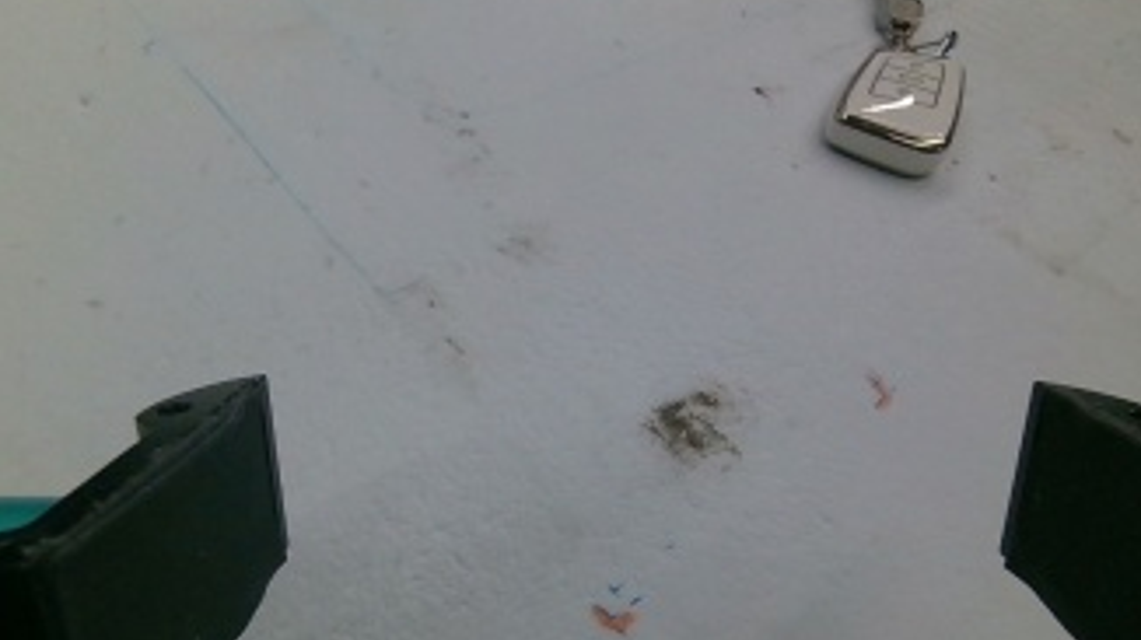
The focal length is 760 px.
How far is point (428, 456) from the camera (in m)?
0.178
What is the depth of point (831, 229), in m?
0.245
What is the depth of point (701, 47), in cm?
30.4
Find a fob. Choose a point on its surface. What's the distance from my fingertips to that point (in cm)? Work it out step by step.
Where the fingertips would meet: at (632, 417), depth: about 11.4 cm
Fob: at (894, 120), depth: about 26.0 cm
Ahead = object depth - fingertip depth = 26.0 - 11.4 = 14.6 cm
Right of the fingertips: about 10.3 cm
Down from the fingertips: about -9.2 cm
Straight-line distance = sqrt(ahead^2 + right^2 + down^2) = sqrt(14.6^2 + 10.3^2 + (-9.2)^2) = 20.1 cm
